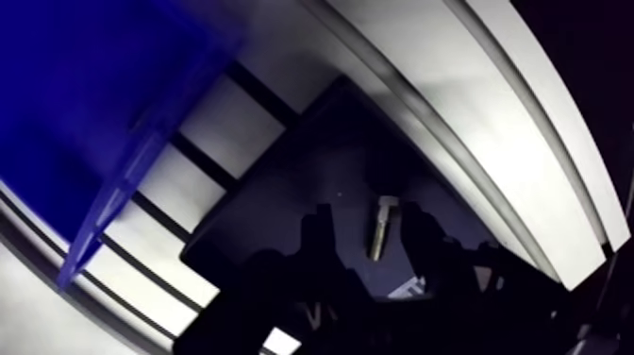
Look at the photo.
viewer distance to the point at <393, 95> - 6.7 inches.
distance from the blue bin at <84, 103> to the black tray at <282, 179> - 5.0 inches.
camera-to-blue bin at <84, 103> distance - 7.0 inches.
larger camera distance the point at <80, 183> or the black tray at <282, 179> - The point at <80, 183>.
